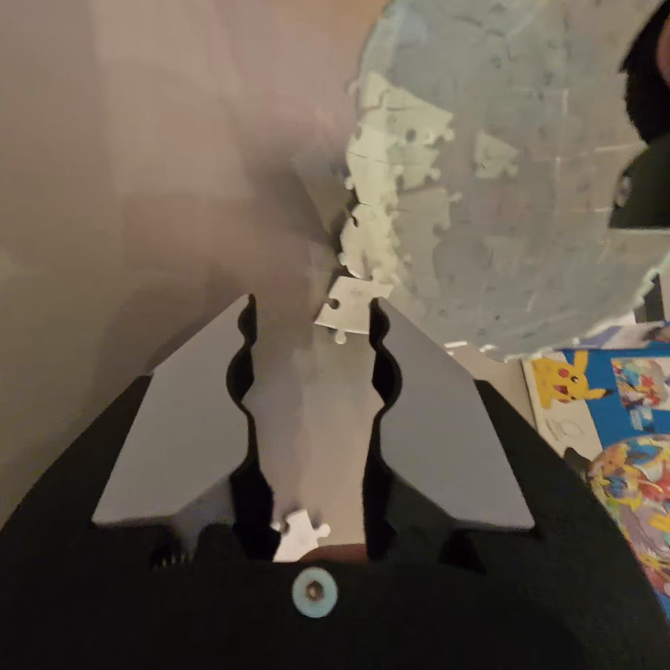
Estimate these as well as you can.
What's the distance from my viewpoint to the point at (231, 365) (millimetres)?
95 mm.

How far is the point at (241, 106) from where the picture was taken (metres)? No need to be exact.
0.16 m.

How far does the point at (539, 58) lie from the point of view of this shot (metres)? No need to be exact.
0.14 m.

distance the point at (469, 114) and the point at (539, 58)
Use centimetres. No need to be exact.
3 cm.

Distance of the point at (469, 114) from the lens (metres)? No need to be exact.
0.17 m.

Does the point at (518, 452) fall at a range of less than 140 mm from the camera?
Yes.

